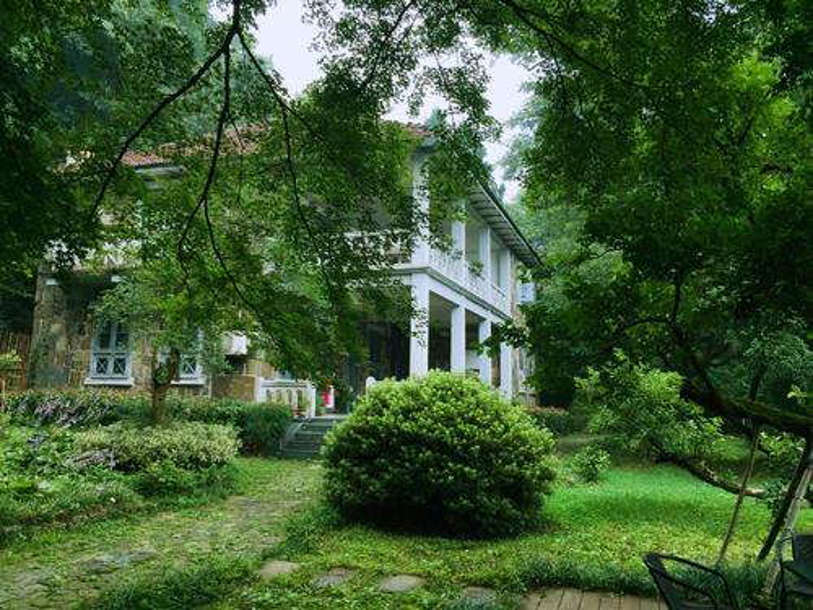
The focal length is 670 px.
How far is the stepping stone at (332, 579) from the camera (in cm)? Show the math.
Endpoints: (315, 584), (354, 570)
Physical size ≈ 30.6 cm
Apparent size = √((354 - 315)² + (584 - 570)²) = 41 px
Depth = focal length · physical size / apparent size = 670 · 30.6 / 41 = 500.0 cm
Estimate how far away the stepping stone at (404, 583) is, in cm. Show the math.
Endpoints: (378, 583), (423, 583)
Physical size ≈ 32.2 cm
Apparent size = 423 - 378 = 45 px
Depth = focal length · physical size / apparent size = 670 · 32.2 / 45 = 479.4 cm
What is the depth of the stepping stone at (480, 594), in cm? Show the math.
Endpoints: (461, 591), (496, 596)
Physical size ≈ 23.4 cm
Apparent size = √((496 - 461)² + (596 - 591)²) = 35 px
Depth = focal length · physical size / apparent size = 670 · 23.4 / 35 = 447.9 cm
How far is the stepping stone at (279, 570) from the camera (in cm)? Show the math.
Endpoints: (259, 575), (298, 563)
Physical size ≈ 31.9 cm
Apparent size = √((298 - 259)² + (575 - 563)²) = 41 px
Depth = focal length · physical size / apparent size = 670 · 31.9 / 41 = 521.3 cm
